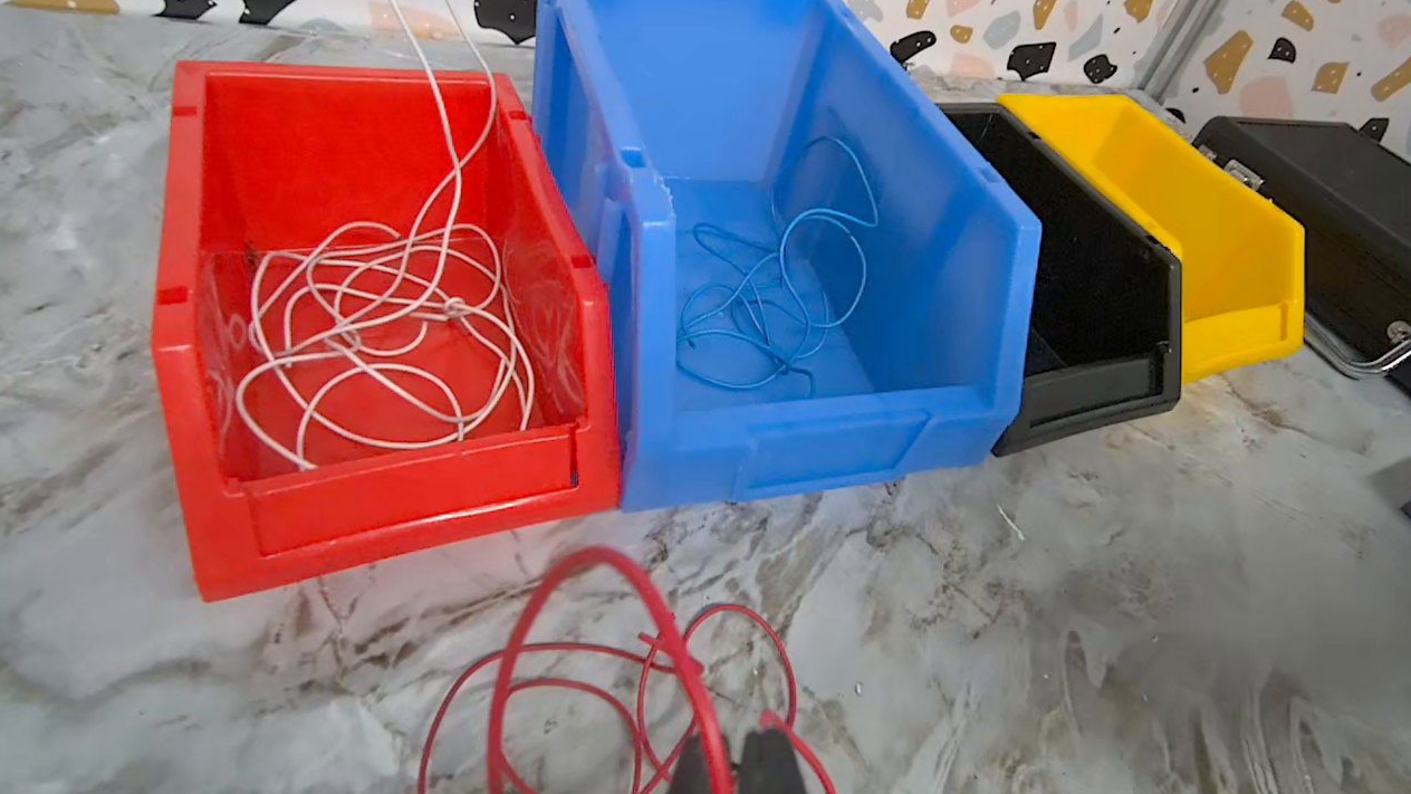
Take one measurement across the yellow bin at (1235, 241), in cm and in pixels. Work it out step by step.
Real size ≈ 18.1 cm
Edge pixels: (1107, 96), (1276, 358)
Apparent size = sqrt((1276 - 1107)^2 + (358 - 96)^2) = 312 px
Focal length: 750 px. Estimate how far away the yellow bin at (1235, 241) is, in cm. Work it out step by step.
Distance = focal length * real size / apparent size = 750 * 18.1 / 312 = 43.5 cm
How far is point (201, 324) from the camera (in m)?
0.202
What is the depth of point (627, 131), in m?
0.246
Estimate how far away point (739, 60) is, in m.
0.399
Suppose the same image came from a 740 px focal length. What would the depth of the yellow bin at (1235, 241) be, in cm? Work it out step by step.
Distance = focal length * real size / apparent size = 740 * 18.1 / 312 = 42.9 cm
